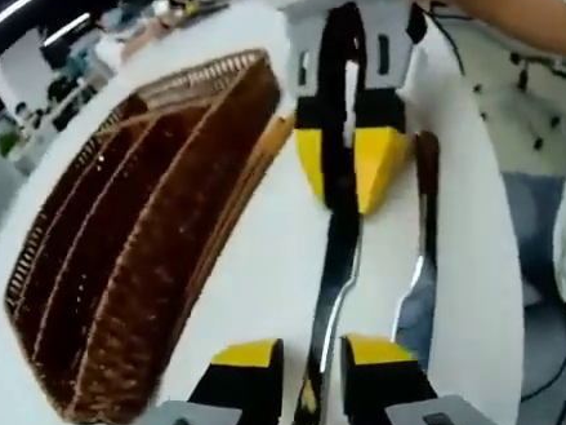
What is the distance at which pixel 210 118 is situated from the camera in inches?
7.59

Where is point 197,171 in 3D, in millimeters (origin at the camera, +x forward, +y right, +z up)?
(185, -60, 29)

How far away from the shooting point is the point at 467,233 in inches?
5.04

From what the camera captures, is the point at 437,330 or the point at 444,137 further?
the point at 444,137

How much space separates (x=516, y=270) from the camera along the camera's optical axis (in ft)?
0.34

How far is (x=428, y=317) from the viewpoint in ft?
0.37

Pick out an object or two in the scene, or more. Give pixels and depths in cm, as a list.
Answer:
- brown wicker tray [137,253]: 14.2 cm
- table knife [331,278]: 14.2 cm
- white table [248,292]: 15.4 cm

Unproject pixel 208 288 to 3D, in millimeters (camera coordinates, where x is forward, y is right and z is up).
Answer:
(164, -48, -48)

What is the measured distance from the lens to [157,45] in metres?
1.00

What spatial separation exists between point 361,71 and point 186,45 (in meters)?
0.78

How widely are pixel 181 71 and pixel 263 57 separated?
5.01 inches

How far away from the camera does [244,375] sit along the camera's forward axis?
0.245 ft

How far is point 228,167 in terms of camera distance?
213 millimetres

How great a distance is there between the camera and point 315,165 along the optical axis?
0.15 metres

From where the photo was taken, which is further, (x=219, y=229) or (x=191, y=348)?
(x=219, y=229)

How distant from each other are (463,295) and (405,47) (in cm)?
12.7

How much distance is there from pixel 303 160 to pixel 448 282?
0.11 metres

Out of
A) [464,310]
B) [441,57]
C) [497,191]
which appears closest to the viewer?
[464,310]
